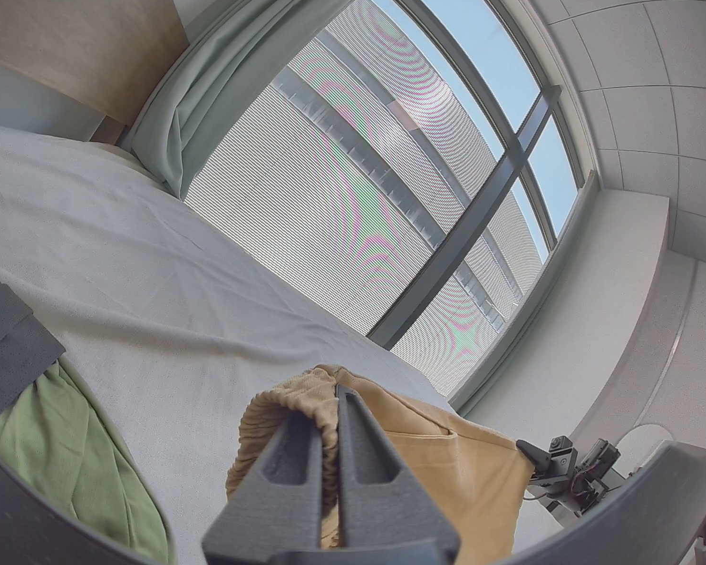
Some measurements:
Between the spot at <221, 342> and the spot at <139, 128>, the one that comes first in depth is the spot at <221, 342>.
In the depth comparison of the spot at <392, 67> and the spot at <190, 411>, the closer one is the spot at <190, 411>.
Measured point to point, the spot at <288, 308> and the spot at <483, 197> are 1.42m apart.
Between the spot at <288, 308> and the spot at <333, 73>, the lens is nearest to the spot at <288, 308>.
The spot at <483, 197> is at a depth of 1.46m.
The distance of the spot at <333, 73> from the spot at <392, 67> is about 0.34m.
The spot at <190, 411> and the spot at <139, 128> are 0.93m apart.
